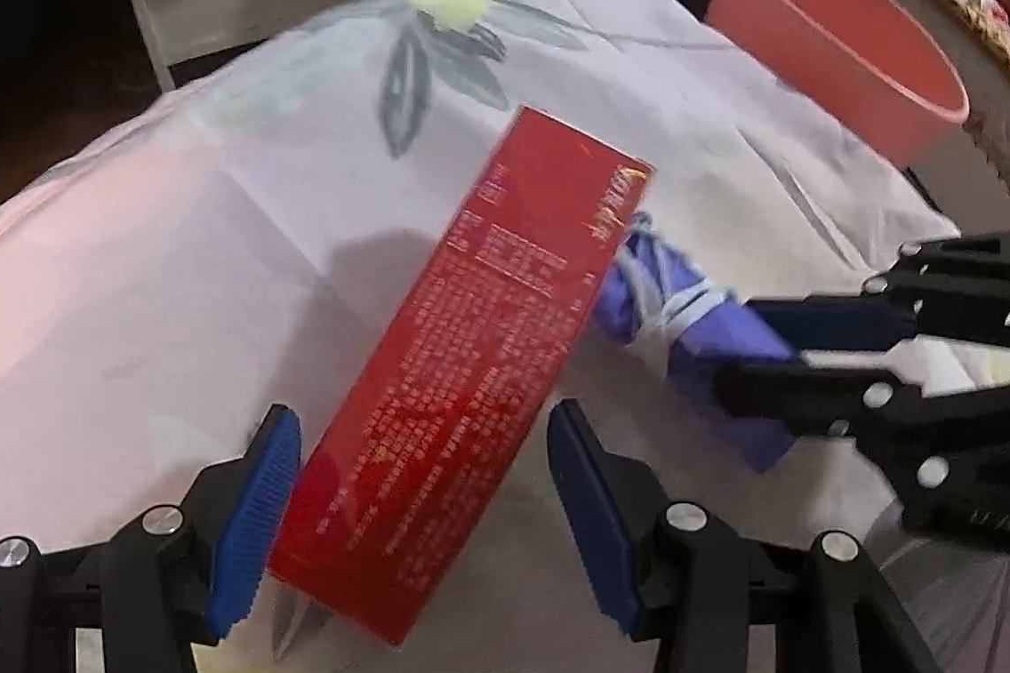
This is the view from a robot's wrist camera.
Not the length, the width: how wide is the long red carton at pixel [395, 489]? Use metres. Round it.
0.04 metres.

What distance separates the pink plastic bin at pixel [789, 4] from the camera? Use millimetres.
240 millimetres.

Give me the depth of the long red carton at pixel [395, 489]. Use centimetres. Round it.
12 centimetres.

